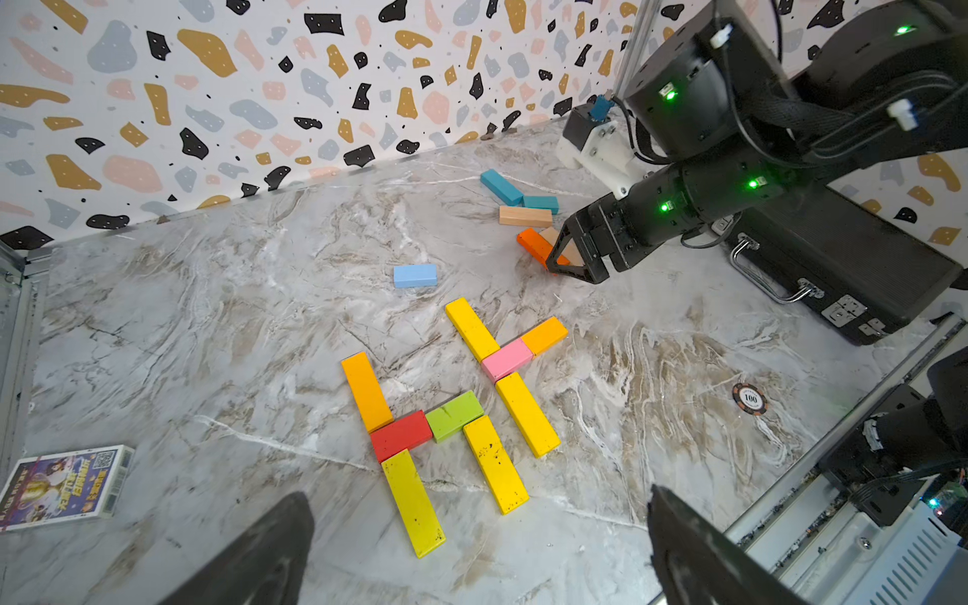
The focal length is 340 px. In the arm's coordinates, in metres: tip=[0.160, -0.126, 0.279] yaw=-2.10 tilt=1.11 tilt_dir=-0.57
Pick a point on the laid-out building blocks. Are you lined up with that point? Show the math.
Laid-out building blocks: at (453, 416)
Where the gripper would land if lowered vertically: (453, 559)
Gap right in the image ≈ -0.006 m
Gap up in the image ≈ 0.121 m
Image right, in the arm's axes = (cos(yaw), sin(yaw)) = (cos(-2.10), sin(-2.10)) = (-0.505, -0.863)
Image up, in the arm's axes = (-sin(yaw), cos(yaw)) = (0.863, -0.505)
Move = gap right * image right + gap up * image up = -0.006 * (-0.505, -0.863) + 0.121 * (0.863, -0.505) = (0.107, -0.056) m
Goal = tip + move = (0.160, -0.126) + (0.107, -0.056) = (0.267, -0.182) m
Length of the move = sqrt(0.107^2 + (-0.056)^2) = 0.121 m
Lined up (within 0.02 m)? 0.121 >= 0.02, so no
